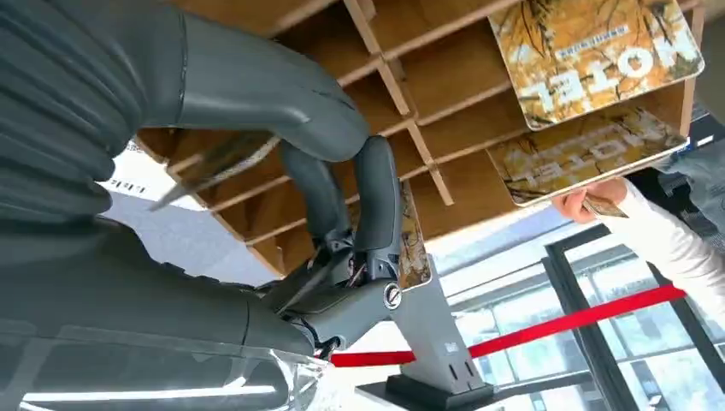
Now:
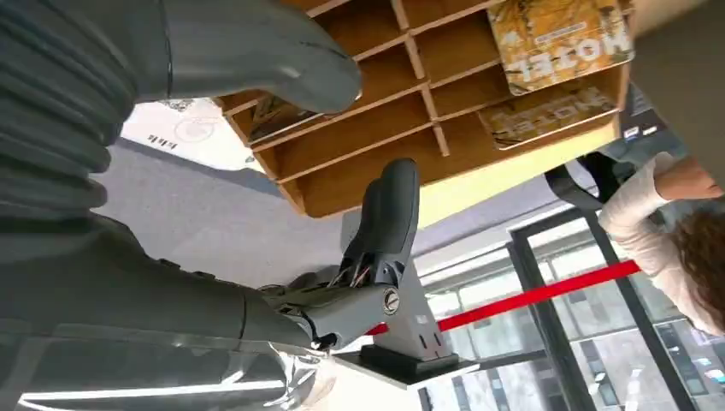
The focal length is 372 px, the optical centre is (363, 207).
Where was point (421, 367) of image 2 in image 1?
[452, 402]
